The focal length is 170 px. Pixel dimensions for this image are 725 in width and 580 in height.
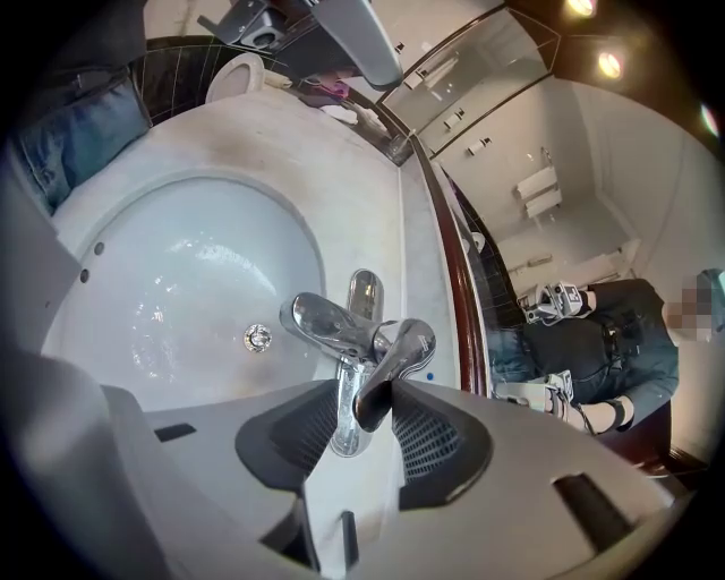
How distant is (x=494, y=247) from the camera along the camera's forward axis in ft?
4.946

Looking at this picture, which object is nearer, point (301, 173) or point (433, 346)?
point (433, 346)

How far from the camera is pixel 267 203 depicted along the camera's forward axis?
9.75 inches

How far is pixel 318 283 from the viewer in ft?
0.815

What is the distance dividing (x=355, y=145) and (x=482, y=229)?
4.893 ft

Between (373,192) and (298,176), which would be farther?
(373,192)

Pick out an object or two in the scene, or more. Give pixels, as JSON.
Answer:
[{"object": "drain", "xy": [258, 337]}, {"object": "white basin", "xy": [171, 262]}, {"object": "spout", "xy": [323, 323]}, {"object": "chrome faucet lever", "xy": [391, 361]}]

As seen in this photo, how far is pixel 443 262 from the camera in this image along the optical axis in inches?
11.21

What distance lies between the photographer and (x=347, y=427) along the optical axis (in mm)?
183

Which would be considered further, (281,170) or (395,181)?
(395,181)

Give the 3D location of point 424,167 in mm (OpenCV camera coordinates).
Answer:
(195, -410, 465)

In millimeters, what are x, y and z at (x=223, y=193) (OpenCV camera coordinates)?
(-230, -165, 210)

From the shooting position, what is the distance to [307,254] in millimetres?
264

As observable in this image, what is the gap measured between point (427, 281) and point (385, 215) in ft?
0.699

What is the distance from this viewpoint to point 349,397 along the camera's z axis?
198 mm

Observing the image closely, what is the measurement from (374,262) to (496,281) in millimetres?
1736

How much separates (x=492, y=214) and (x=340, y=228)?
1654mm

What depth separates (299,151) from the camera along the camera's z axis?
0.299 m
